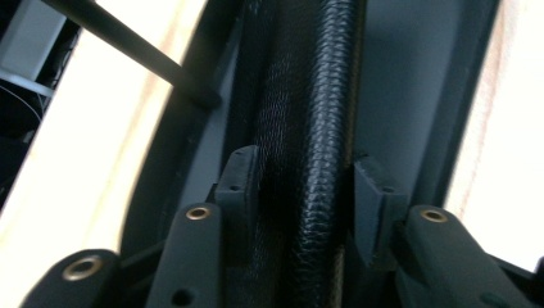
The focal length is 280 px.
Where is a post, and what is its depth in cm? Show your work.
Location: (141, 55)
Edges: (127, 55), (140, 36)
Size in the image = √((140 − 127)² + (55 − 36)²) = 23 px
Real size ≈ 1.1 cm
Depth = focal length × real size / size in the image = 280 × 1.1 / 23 = 13.4 cm
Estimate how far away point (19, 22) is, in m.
1.129
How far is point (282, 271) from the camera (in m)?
0.089
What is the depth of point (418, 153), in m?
0.131
